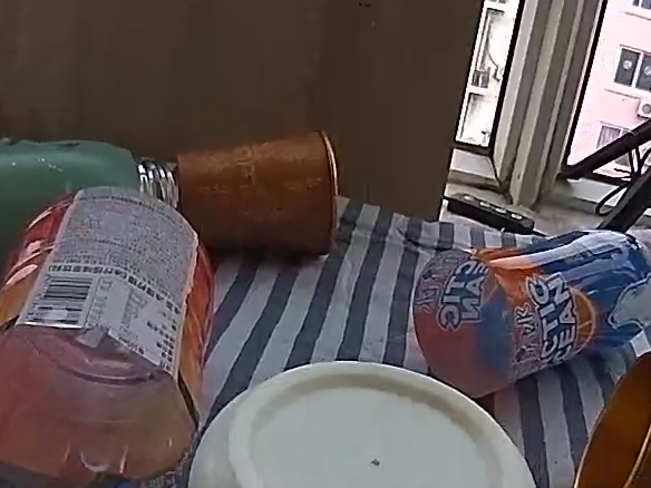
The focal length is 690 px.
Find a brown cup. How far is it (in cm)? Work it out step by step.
Location: (263, 194)
Edge pixels: (253, 144), (264, 250)
Apparent size = √((264 - 253)² + (250 - 144)²) = 107 px
Actual size ≈ 6.1 cm
Distance from the camera = focal length × actual size / apparent size = 690 × 6.1 / 107 = 39.3 cm
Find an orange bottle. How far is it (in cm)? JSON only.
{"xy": [84, 364], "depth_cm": 18.3}
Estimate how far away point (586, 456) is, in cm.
27.1
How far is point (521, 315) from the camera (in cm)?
28.5
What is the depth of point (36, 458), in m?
0.197
